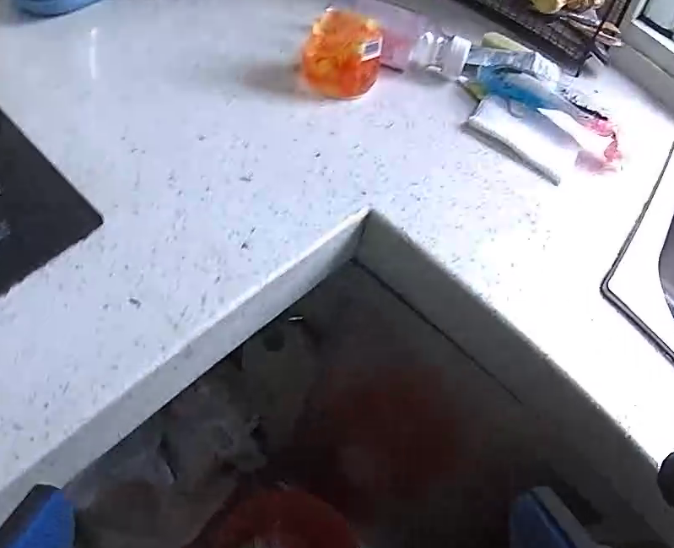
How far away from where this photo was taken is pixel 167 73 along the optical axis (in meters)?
0.391

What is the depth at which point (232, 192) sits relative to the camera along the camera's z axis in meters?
0.316

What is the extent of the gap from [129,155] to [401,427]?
335mm

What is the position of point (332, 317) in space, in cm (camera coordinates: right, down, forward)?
(-0.3, 3.6, 43.0)

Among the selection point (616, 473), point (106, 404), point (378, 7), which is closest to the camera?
point (106, 404)

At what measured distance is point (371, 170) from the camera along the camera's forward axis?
355 mm

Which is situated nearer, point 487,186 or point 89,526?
point 487,186

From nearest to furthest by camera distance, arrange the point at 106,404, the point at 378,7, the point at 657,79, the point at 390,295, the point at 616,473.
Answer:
1. the point at 106,404
2. the point at 616,473
3. the point at 390,295
4. the point at 378,7
5. the point at 657,79

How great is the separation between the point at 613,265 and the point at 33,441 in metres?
0.390

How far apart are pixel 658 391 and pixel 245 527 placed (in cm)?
68.1

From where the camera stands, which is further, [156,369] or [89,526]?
[89,526]

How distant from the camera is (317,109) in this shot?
390 mm

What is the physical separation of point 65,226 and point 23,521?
0.765 feet

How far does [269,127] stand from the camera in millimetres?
365

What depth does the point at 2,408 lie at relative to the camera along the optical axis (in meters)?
0.205

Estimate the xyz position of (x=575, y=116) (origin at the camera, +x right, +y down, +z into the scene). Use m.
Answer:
(0.213, -0.144, 0.412)

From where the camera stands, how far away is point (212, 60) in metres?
0.412

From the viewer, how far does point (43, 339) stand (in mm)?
231

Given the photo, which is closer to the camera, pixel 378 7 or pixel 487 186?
pixel 487 186

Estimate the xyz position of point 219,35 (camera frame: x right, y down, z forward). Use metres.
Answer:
(-0.105, -0.229, 0.445)

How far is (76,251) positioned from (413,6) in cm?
50.2

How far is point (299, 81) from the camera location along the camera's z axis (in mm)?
412

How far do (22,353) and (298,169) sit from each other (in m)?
0.207
